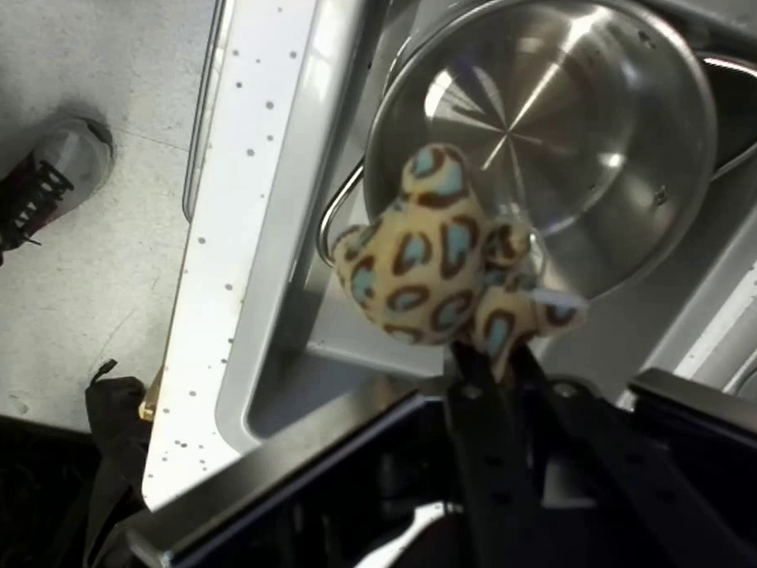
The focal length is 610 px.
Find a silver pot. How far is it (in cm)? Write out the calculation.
Location: (568, 54)
Opposite edges: (375, 118), (713, 163)
Span in pixels = sqrt((713 - 375)^2 + (163 - 118)^2) = 341 px
Physical span: about 11.6 cm
Distance from the camera = focal length * physical span / span in pixels = 610 * 11.6 / 341 = 20.8 cm
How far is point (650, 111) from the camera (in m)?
0.206
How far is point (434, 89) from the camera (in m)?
0.204
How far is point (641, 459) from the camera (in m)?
0.098
